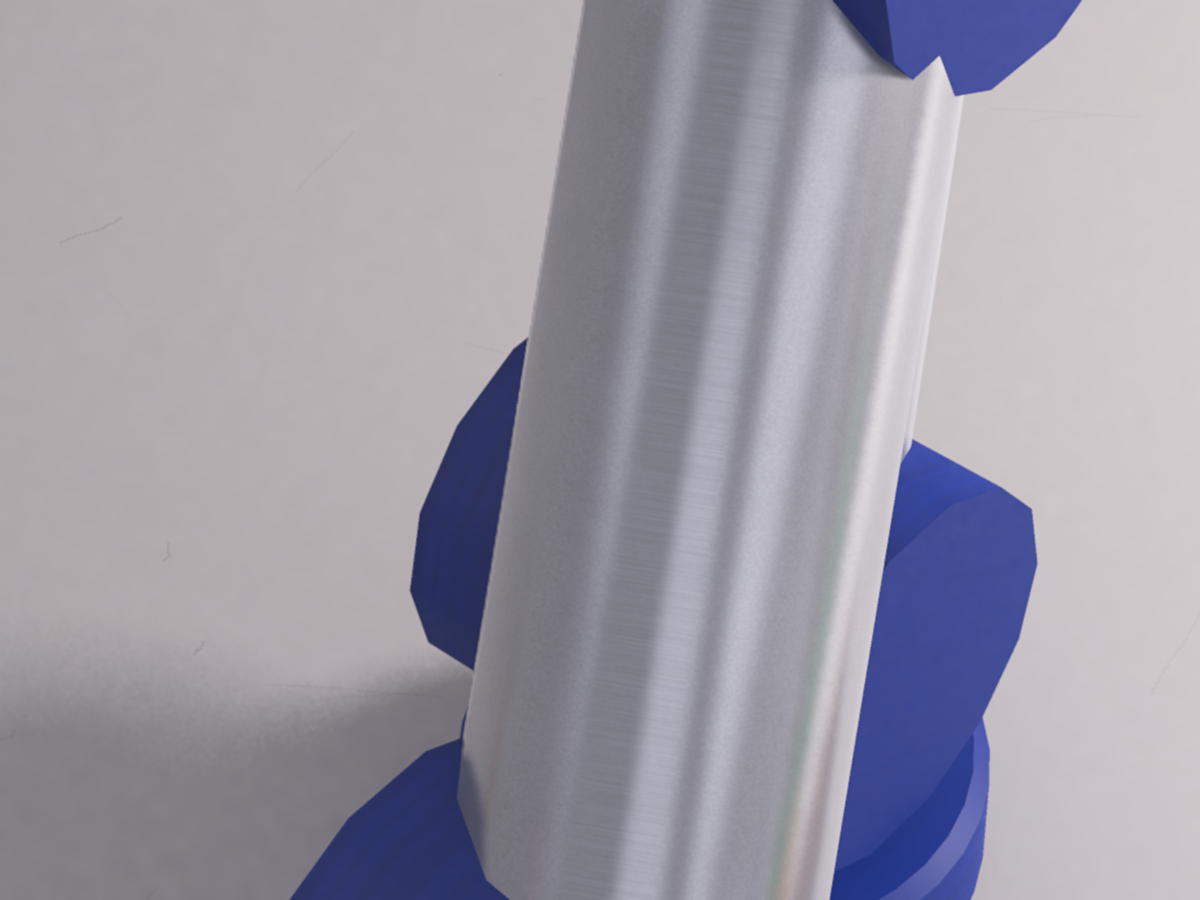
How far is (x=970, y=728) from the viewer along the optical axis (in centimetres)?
83.6

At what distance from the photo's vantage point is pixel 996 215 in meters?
1.05

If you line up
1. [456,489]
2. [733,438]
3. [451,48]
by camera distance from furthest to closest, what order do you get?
[451,48], [456,489], [733,438]

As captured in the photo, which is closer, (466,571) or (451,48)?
(466,571)

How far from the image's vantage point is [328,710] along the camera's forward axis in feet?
3.01

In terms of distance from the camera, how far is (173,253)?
41.16 inches

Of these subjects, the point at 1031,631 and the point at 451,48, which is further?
the point at 451,48

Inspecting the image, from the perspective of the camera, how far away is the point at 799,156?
0.66 metres

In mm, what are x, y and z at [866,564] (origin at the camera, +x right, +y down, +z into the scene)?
(50, 22, 677)

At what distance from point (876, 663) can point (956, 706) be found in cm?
5.4

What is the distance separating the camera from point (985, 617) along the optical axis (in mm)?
813

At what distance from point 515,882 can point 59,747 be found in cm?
27.4

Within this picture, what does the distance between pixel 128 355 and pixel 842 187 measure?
1.304ft

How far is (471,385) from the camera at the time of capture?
1.00 metres

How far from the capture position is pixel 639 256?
0.66 m

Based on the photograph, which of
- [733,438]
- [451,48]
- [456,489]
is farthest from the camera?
[451,48]

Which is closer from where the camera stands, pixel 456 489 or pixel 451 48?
pixel 456 489

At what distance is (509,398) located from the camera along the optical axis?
802mm

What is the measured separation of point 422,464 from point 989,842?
0.20 metres

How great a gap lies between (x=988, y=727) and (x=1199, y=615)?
69mm

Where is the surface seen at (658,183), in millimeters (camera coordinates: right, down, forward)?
(11, -49, 660)

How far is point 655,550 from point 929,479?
0.450 ft

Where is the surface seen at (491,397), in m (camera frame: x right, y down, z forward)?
(-0.024, -0.012, 0.803)
